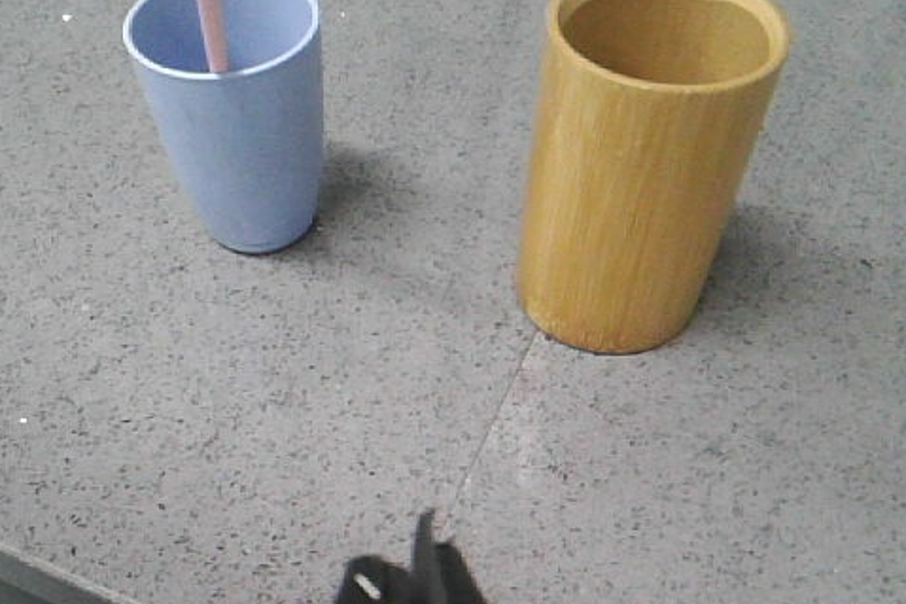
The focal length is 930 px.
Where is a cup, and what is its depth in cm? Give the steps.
Pixel: (235, 108)
Edges: (154, 113), (323, 107)
Size in the image = √((323 - 154)² + (113 - 107)²) = 169 px
Real size ≈ 6.9 cm
Distance = focal length · real size / size in the image = 930 · 6.9 / 169 = 38.0 cm
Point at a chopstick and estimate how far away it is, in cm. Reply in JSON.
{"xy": [203, 0], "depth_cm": 31.5}
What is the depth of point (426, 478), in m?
0.36
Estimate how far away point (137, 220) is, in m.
0.46
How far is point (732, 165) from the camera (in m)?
0.33
